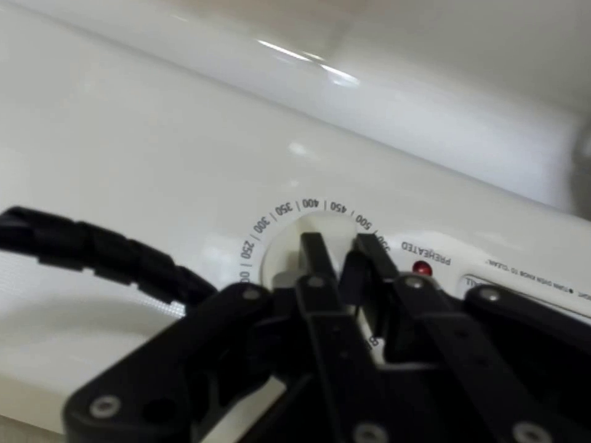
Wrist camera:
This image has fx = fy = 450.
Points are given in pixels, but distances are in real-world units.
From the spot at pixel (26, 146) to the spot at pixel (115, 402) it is 141 mm.
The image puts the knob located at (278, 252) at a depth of 188 mm.
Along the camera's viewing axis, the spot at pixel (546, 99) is 344 mm out.
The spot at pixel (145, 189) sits 185 mm from the camera.
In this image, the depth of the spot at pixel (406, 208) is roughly 217 mm.
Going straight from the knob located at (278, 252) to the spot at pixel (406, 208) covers 68 mm.
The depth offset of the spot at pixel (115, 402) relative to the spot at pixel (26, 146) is -98 mm.
